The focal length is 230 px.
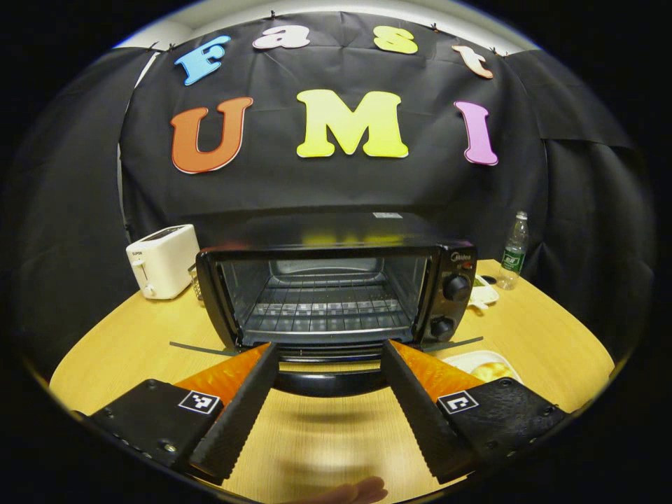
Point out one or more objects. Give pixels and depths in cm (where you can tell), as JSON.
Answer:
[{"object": "pale wood-grain table", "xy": [119, 350]}, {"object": "toaster", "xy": [162, 260], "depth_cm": 36.7}, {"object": "oven", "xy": [336, 294], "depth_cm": 37.7}]

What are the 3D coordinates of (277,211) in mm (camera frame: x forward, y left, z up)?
(594, 161, 127)

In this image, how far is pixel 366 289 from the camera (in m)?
0.39

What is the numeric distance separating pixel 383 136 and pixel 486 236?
0.50m

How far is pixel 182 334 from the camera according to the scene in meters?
0.30

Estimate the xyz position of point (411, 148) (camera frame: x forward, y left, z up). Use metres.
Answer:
(0.565, -0.223, 0.347)

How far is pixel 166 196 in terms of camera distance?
55.5 centimetres

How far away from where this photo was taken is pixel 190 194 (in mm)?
563

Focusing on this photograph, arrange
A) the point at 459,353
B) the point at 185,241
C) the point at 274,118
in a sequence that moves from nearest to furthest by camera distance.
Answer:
the point at 459,353, the point at 185,241, the point at 274,118

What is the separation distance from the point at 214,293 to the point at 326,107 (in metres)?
0.63

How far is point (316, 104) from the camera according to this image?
526mm

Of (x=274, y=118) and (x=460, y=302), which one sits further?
(x=274, y=118)

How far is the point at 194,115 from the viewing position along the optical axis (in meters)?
0.49

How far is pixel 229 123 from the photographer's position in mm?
519

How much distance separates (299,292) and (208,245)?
414mm

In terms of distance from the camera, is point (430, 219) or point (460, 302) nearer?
point (460, 302)

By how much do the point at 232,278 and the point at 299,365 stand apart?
15.9 centimetres

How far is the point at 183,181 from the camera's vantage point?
1.803 ft
